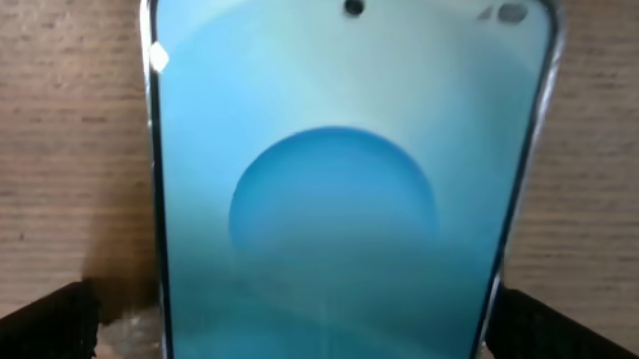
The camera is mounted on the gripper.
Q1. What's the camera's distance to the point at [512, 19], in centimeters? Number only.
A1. 7

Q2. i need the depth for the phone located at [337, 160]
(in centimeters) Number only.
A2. 8

